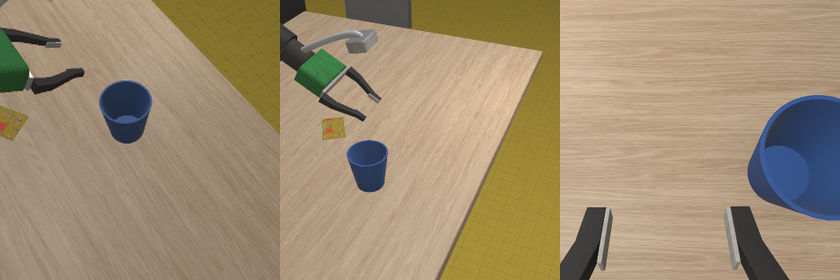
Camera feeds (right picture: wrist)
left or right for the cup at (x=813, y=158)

That's right.

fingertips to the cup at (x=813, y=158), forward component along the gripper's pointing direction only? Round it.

Looks like 9 cm.

